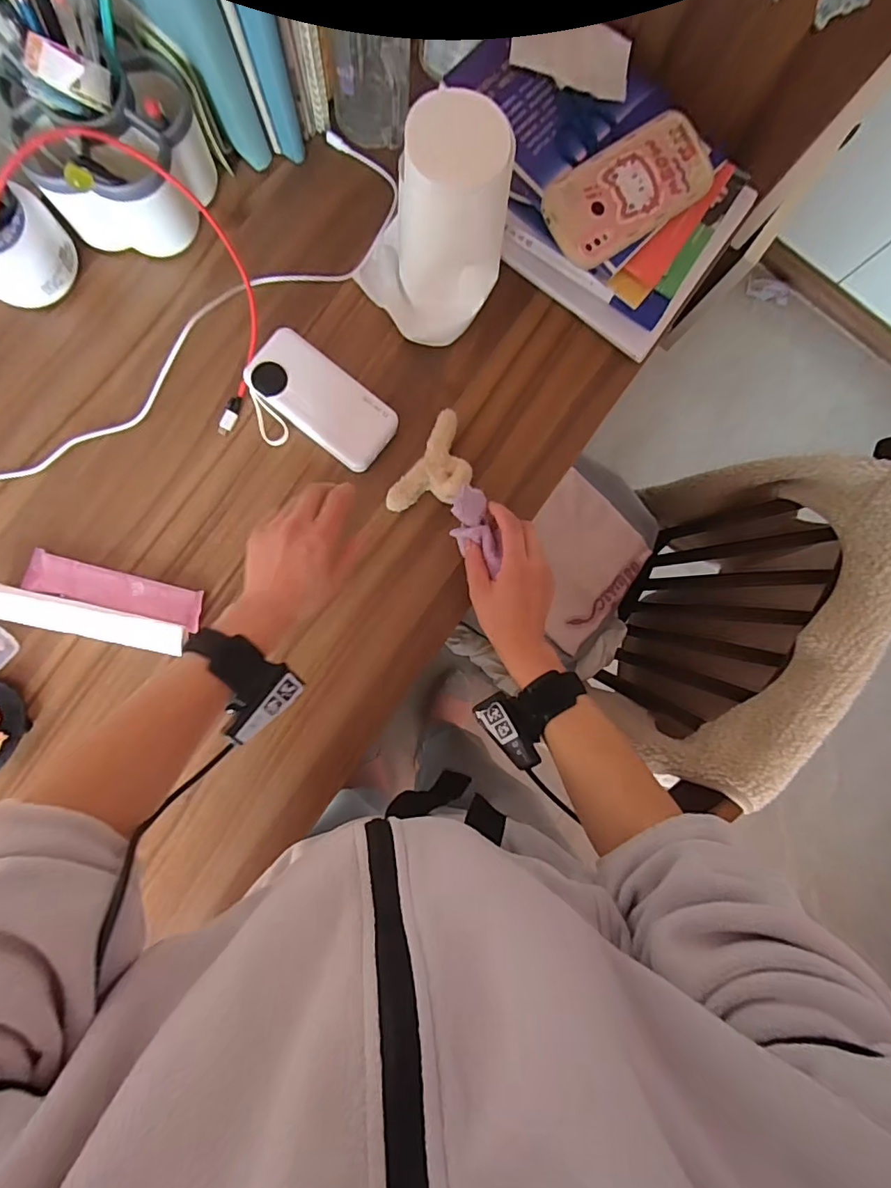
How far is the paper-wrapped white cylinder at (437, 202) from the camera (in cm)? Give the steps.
Endpoints: (487, 96), (408, 340)
Real size: about 22.8 cm
Size in pixels = sqrt((487 - 408)^2 + (340 - 96)^2) = 256 px
Focal length: about 530 px
Distance from the camera = focal length * real size / size in pixels = 530 * 22.8 / 256 = 47.2 cm
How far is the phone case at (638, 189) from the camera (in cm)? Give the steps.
Endpoints: (552, 238), (706, 145)
Real size: about 16.9 cm
Size in pixels = sqrt((706 - 552)^2 + (238 - 145)^2) = 180 px
Distance from the camera = focal length * real size / size in pixels = 530 * 16.9 / 180 = 49.8 cm
